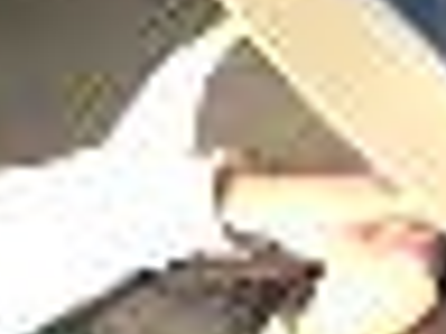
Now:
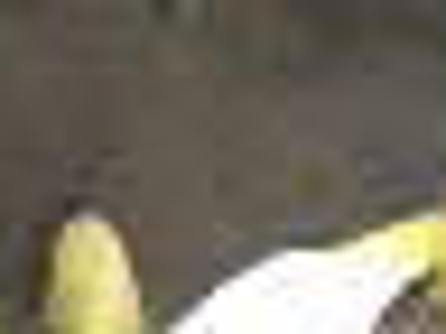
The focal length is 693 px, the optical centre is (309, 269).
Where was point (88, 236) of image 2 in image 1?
hidden
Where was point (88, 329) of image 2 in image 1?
hidden
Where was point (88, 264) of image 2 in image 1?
hidden
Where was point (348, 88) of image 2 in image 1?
out of view
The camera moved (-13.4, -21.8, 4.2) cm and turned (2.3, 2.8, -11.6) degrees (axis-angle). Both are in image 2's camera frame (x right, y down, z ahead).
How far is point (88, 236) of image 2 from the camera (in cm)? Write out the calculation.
Same point in image 1: hidden, so can't triangulate
Depth by eye ≈ 175.6 cm
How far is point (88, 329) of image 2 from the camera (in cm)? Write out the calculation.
Same point in image 1: hidden, so can't triangulate
Depth by eye ≈ 180.0 cm
